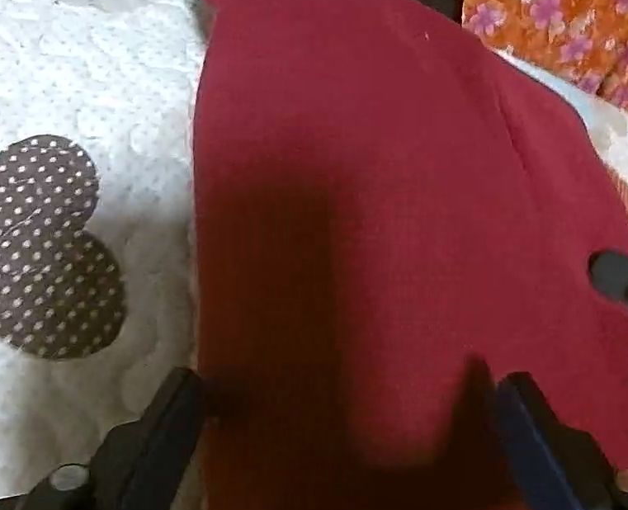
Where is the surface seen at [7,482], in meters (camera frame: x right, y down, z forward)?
(-0.089, 0.064, 0.117)

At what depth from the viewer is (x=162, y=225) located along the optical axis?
175 millimetres

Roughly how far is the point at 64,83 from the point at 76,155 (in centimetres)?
3.6

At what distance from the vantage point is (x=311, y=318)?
0.457ft

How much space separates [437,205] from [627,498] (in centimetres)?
11.3

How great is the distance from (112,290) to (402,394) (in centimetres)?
9.6

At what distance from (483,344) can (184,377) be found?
89 mm

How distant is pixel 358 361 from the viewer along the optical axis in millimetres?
136

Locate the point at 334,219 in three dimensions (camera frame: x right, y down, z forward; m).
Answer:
(0.006, -0.011, 0.151)

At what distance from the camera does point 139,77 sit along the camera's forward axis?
19.6 cm

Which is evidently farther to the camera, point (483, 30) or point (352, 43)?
point (483, 30)

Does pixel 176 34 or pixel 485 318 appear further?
pixel 176 34

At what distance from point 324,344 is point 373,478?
3.9 cm

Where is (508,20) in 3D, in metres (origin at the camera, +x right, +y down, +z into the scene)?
(0.154, -0.190, 0.359)

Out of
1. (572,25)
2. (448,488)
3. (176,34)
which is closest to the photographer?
(448,488)

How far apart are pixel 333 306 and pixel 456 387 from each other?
0.043m

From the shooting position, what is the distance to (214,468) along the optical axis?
0.124 meters

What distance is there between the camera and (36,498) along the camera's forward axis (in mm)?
68

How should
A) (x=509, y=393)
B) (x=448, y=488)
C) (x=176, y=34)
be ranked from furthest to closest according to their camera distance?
(x=176, y=34) → (x=448, y=488) → (x=509, y=393)

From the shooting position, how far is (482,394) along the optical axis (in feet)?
0.462

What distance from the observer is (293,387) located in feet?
0.432

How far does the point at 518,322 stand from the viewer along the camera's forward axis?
0.512 feet

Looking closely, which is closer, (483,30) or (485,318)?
(485,318)
